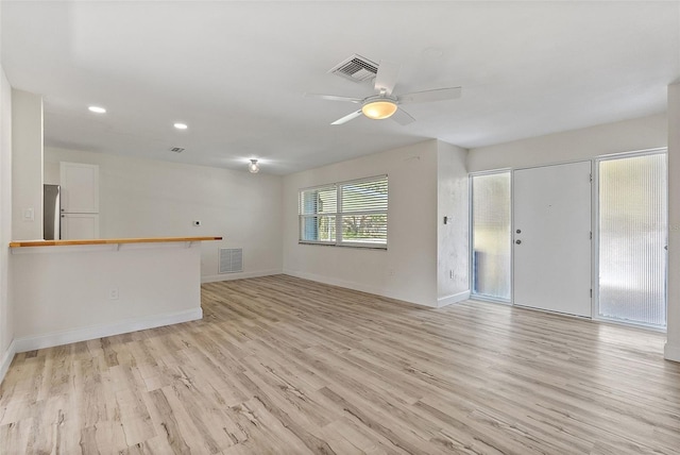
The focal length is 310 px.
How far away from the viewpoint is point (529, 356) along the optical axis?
289 cm

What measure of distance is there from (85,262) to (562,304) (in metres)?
5.84

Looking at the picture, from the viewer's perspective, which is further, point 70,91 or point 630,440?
point 70,91

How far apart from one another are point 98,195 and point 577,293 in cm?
735

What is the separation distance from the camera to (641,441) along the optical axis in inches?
69.1

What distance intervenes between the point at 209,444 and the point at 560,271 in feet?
15.0

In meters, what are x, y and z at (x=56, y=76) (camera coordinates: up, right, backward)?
(1.27, -2.37, -2.62)

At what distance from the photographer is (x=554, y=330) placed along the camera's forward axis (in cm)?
364

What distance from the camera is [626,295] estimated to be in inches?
150

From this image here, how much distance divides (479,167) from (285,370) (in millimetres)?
4259

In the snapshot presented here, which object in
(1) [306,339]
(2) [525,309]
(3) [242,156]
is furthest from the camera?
(3) [242,156]

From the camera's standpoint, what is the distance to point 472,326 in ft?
12.3

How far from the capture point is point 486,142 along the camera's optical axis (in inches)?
189

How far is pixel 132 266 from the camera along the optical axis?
358 cm

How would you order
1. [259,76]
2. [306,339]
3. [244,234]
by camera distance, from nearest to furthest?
[259,76] < [306,339] < [244,234]

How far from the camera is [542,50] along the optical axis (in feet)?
7.27

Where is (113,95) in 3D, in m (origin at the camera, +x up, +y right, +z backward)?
(1.27, -2.18, -3.00)

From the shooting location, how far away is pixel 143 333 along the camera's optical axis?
3.51 m

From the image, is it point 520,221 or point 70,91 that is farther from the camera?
point 520,221

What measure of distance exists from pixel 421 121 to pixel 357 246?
9.01 feet

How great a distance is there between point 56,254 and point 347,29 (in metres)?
3.46

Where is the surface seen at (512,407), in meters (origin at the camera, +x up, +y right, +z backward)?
(-1.19, 1.14, -2.07)

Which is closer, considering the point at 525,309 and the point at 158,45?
the point at 158,45
